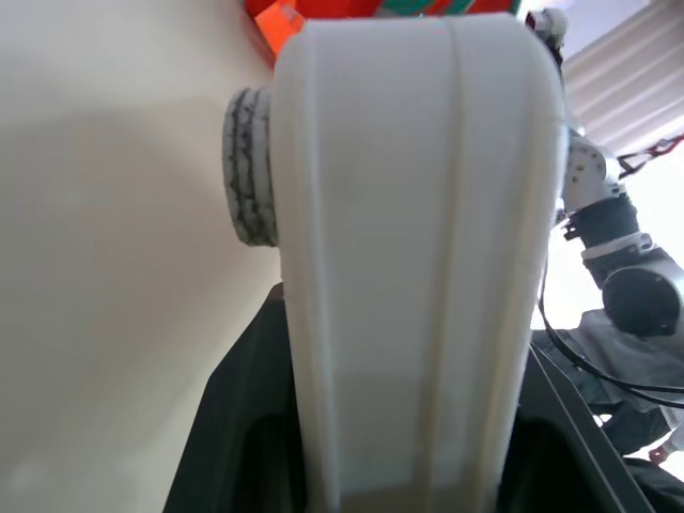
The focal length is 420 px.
Operator: If I'm looking through this camera, how far away is the white box at pixel x=417, y=235, in cm? No need to be exact. Leave out the unit.
Robot: 5
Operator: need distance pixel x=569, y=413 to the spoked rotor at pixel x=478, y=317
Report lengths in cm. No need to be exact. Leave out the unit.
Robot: Not visible
